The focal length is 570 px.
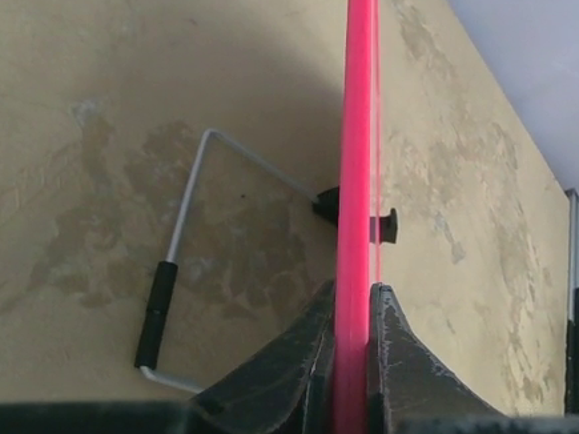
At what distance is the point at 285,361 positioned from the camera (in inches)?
3.73

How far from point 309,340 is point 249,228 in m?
0.267

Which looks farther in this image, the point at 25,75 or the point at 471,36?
the point at 471,36

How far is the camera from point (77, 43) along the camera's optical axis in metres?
0.324

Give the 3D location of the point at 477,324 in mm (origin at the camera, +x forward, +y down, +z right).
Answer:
(535, 104, 182)

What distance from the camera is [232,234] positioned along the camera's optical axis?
14.04 inches

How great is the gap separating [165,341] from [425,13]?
52.9 cm

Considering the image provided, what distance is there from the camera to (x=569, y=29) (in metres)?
0.714

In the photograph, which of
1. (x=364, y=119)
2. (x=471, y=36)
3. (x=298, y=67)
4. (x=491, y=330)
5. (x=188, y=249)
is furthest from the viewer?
(x=471, y=36)

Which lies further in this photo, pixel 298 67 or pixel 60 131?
pixel 298 67

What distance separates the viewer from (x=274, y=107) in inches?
16.59

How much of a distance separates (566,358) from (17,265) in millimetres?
621

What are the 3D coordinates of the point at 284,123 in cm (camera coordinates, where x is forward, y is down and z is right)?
(42.2, -6.8, -0.2)

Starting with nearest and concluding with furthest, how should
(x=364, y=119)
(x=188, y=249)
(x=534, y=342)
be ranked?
(x=364, y=119), (x=188, y=249), (x=534, y=342)

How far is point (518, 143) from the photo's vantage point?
771 mm

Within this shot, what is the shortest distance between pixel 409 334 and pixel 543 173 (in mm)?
798

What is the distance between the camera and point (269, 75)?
1.401 ft

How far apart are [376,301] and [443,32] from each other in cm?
64.9

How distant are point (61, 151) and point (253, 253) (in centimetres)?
12.2

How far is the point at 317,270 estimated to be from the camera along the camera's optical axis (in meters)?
0.400

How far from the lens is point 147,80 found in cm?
34.9

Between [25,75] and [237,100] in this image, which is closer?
[25,75]

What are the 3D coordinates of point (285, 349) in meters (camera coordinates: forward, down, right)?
(0.101, 0.023, 0.000)
